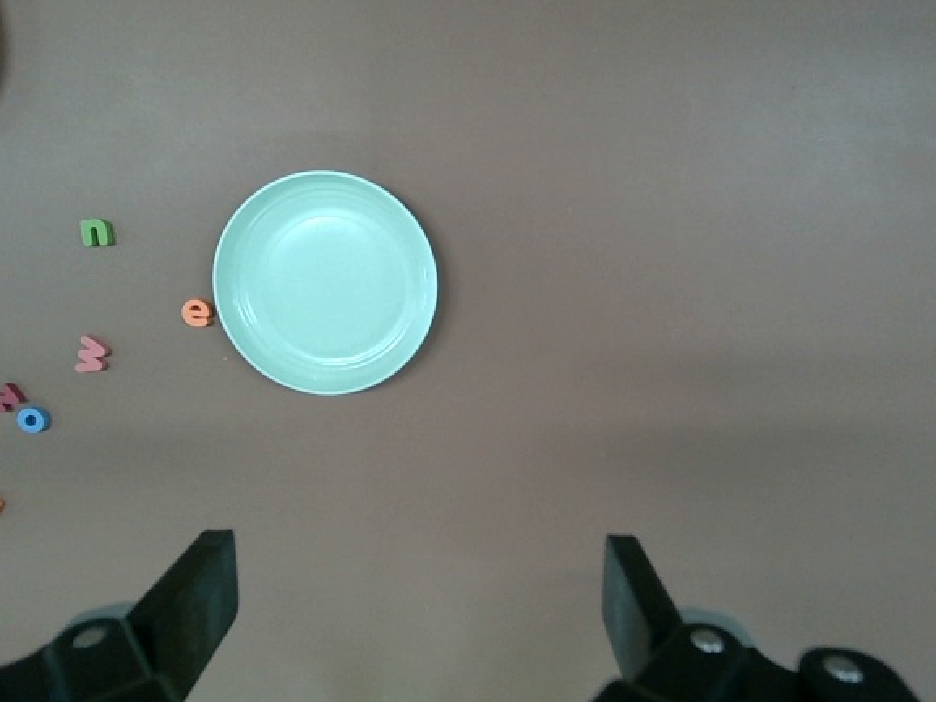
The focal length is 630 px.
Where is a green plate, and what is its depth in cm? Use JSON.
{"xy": [324, 282], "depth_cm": 57.5}
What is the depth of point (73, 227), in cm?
57.1
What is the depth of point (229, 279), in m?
0.56
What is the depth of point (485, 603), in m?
0.63
